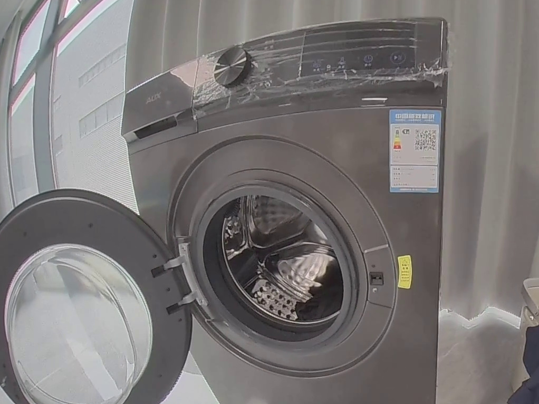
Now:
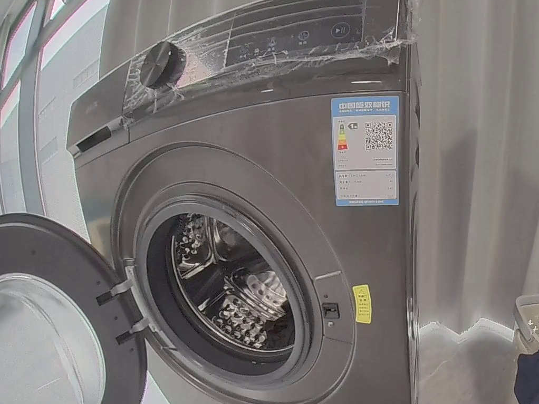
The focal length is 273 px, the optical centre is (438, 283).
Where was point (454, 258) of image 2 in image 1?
[466, 249]
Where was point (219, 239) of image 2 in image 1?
[254, 228]
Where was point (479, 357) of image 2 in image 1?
[488, 341]
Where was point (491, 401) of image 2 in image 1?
[500, 378]
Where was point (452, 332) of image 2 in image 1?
[462, 318]
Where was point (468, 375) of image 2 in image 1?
[479, 356]
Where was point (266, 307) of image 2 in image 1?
[295, 290]
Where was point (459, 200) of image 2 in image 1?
[471, 196]
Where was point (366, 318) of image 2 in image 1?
[407, 284]
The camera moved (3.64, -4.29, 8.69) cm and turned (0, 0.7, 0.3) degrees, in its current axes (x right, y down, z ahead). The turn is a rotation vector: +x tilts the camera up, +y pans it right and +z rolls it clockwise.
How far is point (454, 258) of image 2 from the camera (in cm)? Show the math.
Match in image 1: (466, 249)
Lens distortion: small
Corrected for the turn = (466, 249) rotated by (0, -0.7, -0.3) degrees = (462, 249)
Parallax in y = 249 - 258 = -9 px, too small to triangulate
Estimated depth: about 91.8 cm
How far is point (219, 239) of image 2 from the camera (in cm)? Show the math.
Match in image 1: (254, 228)
Lens distortion: too large to triangulate
Estimated depth: about 59.4 cm
